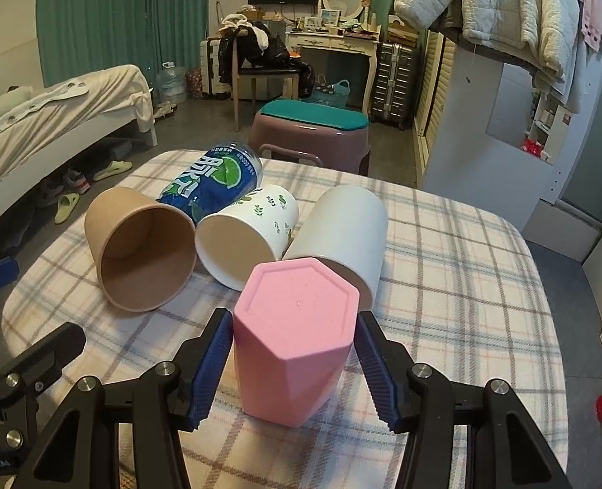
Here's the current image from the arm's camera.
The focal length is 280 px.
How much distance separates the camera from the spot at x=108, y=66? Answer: The camera is 210.0 centimetres from the spot at x=108, y=66.
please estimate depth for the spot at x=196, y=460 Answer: It's about 12.5 centimetres away.
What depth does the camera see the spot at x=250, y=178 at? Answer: About 27.6 centimetres.
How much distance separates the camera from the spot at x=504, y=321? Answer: 20.7 centimetres, roughly.
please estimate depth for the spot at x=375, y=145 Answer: Roughly 177.2 centimetres.
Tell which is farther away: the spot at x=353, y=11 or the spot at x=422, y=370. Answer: The spot at x=353, y=11 is the more distant one.
